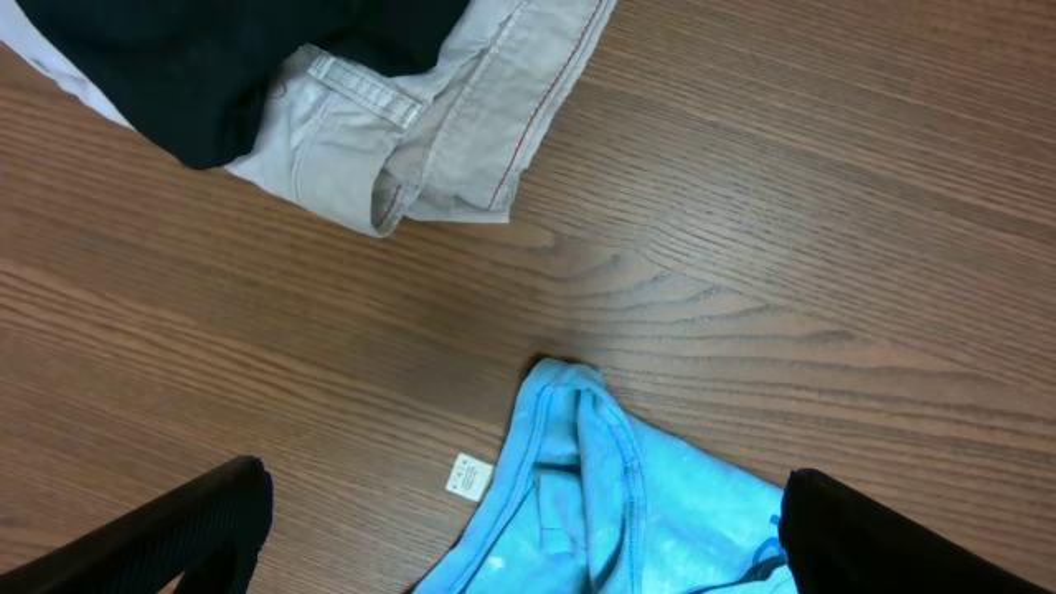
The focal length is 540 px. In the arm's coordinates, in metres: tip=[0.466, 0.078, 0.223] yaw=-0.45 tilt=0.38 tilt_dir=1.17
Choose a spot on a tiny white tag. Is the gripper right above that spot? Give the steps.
Tiny white tag: at (471, 472)
Going straight down, the gripper lands at: (535, 324)
Gap right in the picture ≈ -0.038 m
Gap up in the picture ≈ -0.094 m
Picture right, in the arm's axes = (cos(yaw), sin(yaw)) = (cos(-0.45), sin(-0.45)) = (0.900, -0.435)
Picture up, in the arm's axes = (-sin(yaw), cos(yaw)) = (0.435, 0.900)
Move = gap right × picture right + gap up × picture up = -0.038 × (0.900, -0.435) + (-0.094) × (0.435, 0.900) = (-0.075, -0.068) m
New position = tip + move = (0.466, 0.078) + (-0.075, -0.068) = (0.391, 0.010) m
Distance to move = √((-0.075)² + (-0.068)²) = 0.101 m
Lined up (within 0.02 m)? 0.101 ≥ 0.02, so no
